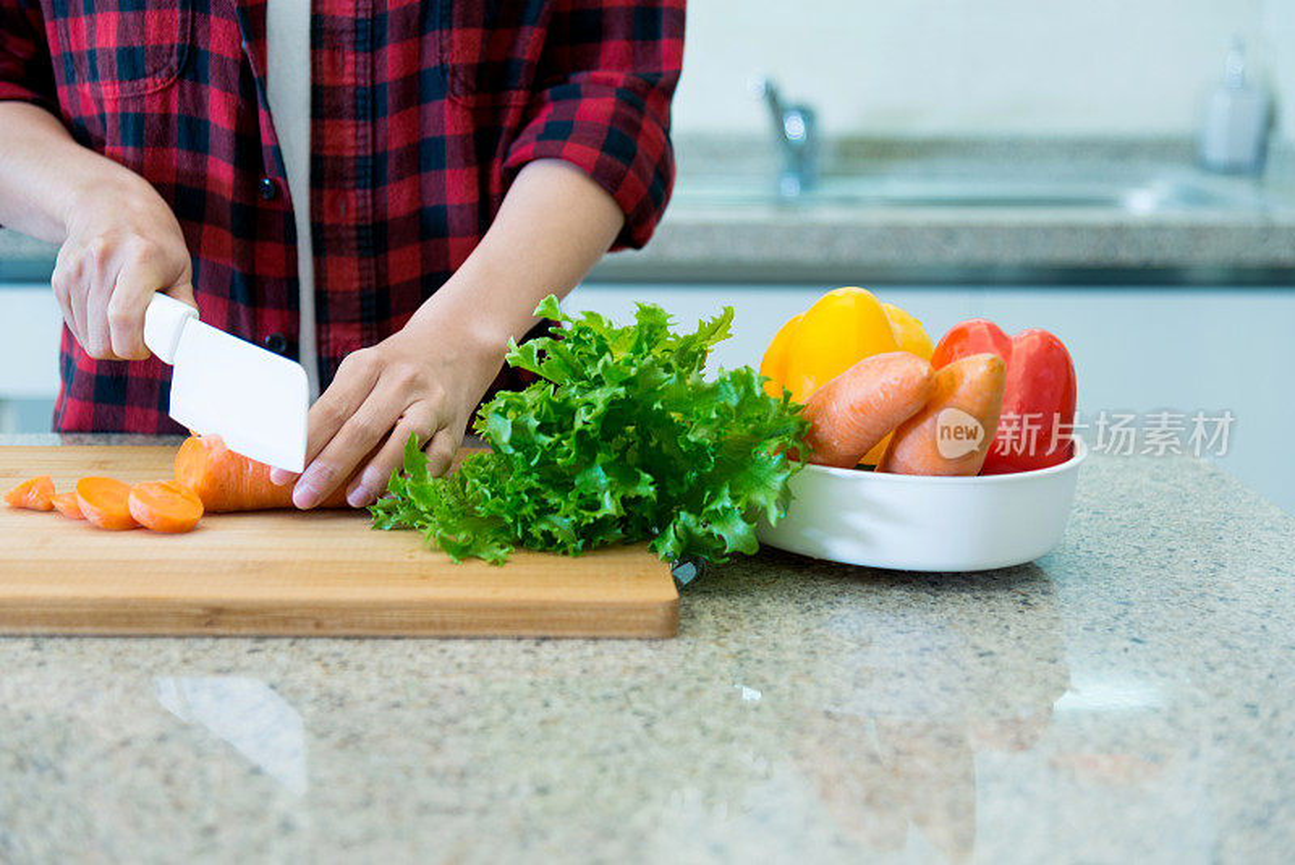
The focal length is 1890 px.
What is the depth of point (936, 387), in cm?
106.6
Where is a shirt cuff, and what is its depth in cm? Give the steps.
Pixel: (606, 144)
Endpoints: (541, 93), (669, 195)
Size in the image = sqrt((669 - 541)^2 + (195 - 93)^2) = 164 px
Real size: about 12.1 cm
Distance = focal length * real size / size in the image = 1890 * 12.1 / 164 = 139.4 cm
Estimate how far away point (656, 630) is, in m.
1.045
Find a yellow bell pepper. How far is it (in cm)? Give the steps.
Pixel: (839, 344)
Endpoints: (760, 373), (913, 318)
Size in the image = sqrt((913 - 760)^2 + (373 - 318)^2) = 163 px
Real size: about 9.8 cm
Distance = focal length * real size / size in the image = 1890 * 9.8 / 163 = 113.6 cm
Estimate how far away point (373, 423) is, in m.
1.172
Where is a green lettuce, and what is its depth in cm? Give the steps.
Pixel: (612, 451)
Endpoints: (369, 509), (800, 409)
Size in the image = sqrt((800 - 369)^2 + (509 - 409)^2) = 442 px
Real size: about 25.6 cm
Distance = focal length * real size / size in the image = 1890 * 25.6 / 442 = 109.5 cm
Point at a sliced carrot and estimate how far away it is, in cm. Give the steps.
Pixel: (233, 478)
Endpoints: (175, 460), (345, 506)
Size in the image = sqrt((345 - 175)^2 + (506 - 460)^2) = 176 px
Real size: about 10.9 cm
Distance = focal length * real size / size in the image = 1890 * 10.9 / 176 = 117.1 cm
